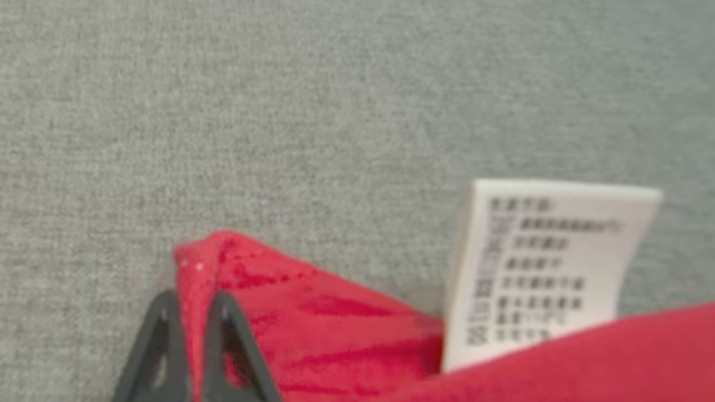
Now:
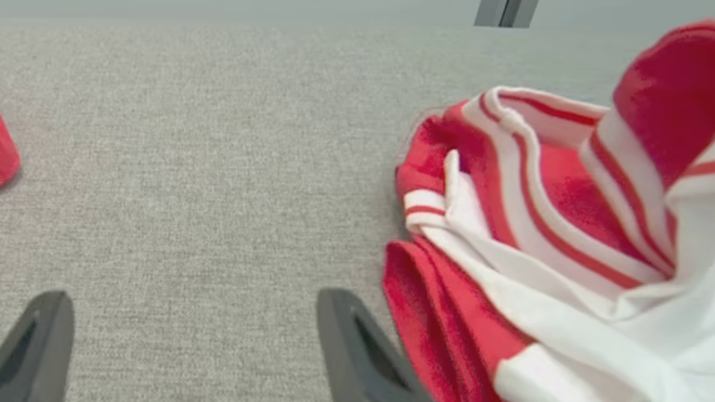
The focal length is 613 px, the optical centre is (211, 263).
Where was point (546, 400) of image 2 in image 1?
out of view
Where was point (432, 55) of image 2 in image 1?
out of view
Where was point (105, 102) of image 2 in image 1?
out of view
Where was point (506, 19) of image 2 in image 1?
out of view
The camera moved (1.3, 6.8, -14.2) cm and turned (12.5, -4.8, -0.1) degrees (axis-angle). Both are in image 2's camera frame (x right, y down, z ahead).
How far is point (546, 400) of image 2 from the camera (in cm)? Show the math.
Match in image 1: out of view, so can't triangulate
Depth by eye ~ 13.0 cm
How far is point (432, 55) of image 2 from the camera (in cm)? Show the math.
Match in image 1: out of view, so can't triangulate
Depth by eye ~ 33.7 cm
